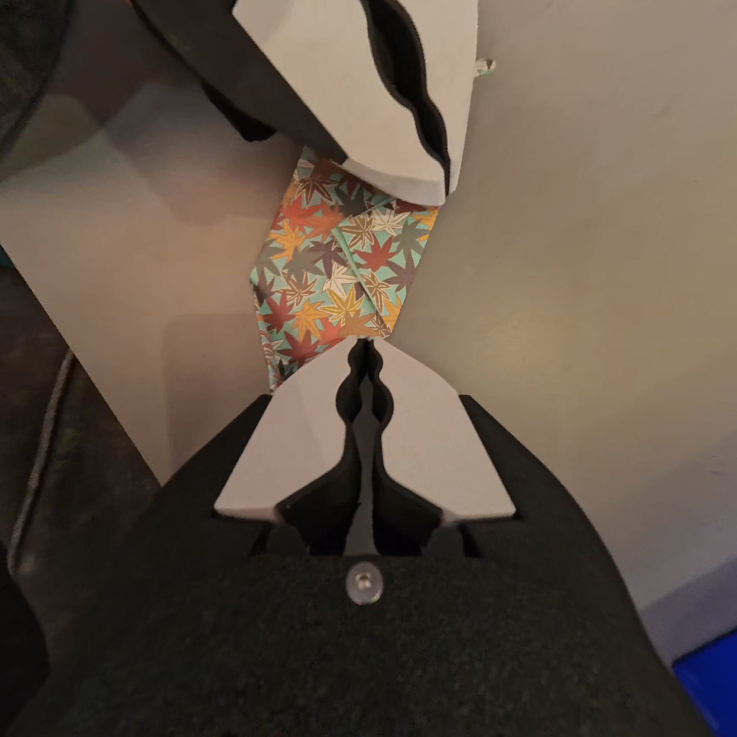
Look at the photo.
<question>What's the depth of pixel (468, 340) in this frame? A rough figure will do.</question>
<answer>approx. 15 centimetres</answer>
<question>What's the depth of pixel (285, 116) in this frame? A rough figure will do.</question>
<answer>approx. 8 centimetres</answer>
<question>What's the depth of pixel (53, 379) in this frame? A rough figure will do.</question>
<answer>approx. 17 centimetres</answer>
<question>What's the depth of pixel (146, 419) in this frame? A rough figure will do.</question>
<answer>approx. 15 centimetres</answer>
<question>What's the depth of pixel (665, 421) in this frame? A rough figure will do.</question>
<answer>approx. 14 centimetres</answer>
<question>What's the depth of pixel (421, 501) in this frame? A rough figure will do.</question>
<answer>approx. 7 centimetres</answer>
